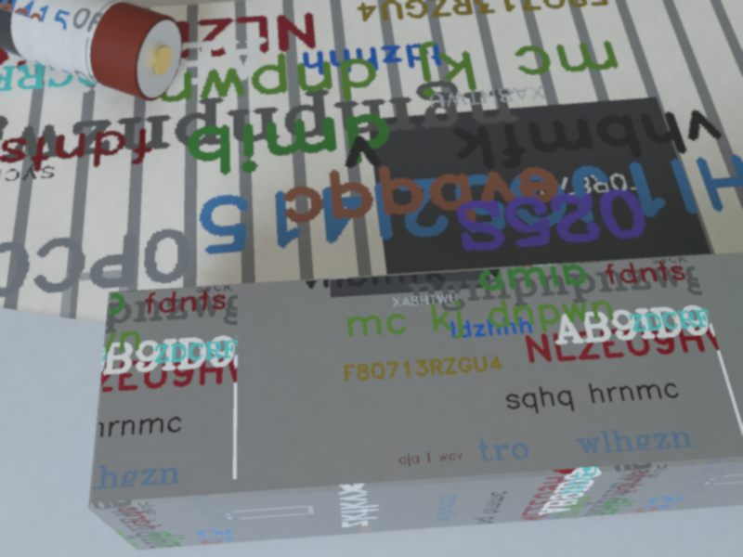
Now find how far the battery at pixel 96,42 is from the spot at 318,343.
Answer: 125 mm.
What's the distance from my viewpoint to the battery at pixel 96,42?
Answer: 240 mm.
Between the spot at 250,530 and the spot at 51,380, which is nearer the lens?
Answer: The spot at 250,530.
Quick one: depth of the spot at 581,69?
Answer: 266 mm.
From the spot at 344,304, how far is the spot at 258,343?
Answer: 20 mm.
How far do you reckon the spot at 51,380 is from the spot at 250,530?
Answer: 69 mm.
